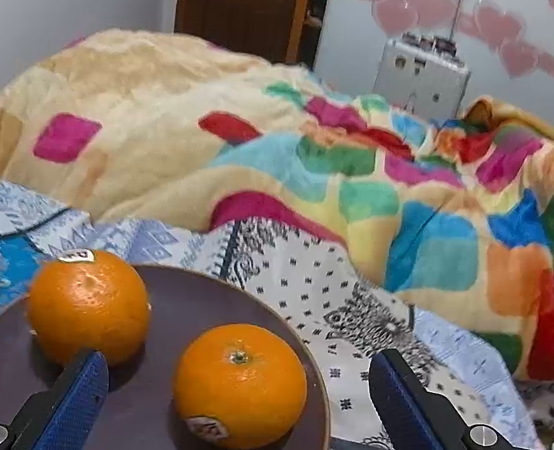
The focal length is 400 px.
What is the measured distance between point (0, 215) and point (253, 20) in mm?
2387

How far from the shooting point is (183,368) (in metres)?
0.166

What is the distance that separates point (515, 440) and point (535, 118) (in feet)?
2.502

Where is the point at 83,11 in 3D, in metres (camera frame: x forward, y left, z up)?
(1.605, 0.924, 1.092)

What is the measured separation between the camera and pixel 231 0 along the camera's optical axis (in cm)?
229.1

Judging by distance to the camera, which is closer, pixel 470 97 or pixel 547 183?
pixel 547 183

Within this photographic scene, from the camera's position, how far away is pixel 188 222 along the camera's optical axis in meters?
0.393

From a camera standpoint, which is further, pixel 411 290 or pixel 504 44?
pixel 504 44

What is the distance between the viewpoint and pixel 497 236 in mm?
487

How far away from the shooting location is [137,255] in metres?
0.366

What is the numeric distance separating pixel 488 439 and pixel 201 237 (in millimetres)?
347

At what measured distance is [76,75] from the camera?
0.573 meters

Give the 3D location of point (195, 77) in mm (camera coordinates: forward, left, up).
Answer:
(723, 152, 288)

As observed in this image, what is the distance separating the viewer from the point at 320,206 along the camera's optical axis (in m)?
0.455

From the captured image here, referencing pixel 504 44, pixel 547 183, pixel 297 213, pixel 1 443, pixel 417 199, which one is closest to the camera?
pixel 1 443

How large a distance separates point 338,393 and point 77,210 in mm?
349

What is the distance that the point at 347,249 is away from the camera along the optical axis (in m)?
0.423

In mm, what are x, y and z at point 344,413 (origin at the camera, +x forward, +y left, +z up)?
(203, -40, -104)

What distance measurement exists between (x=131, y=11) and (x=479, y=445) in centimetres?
254.2

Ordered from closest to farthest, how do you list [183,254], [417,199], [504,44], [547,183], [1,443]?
[1,443] → [183,254] → [417,199] → [547,183] → [504,44]

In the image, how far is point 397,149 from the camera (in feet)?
2.546

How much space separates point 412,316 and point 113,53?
635 millimetres

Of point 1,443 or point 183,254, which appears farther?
point 183,254
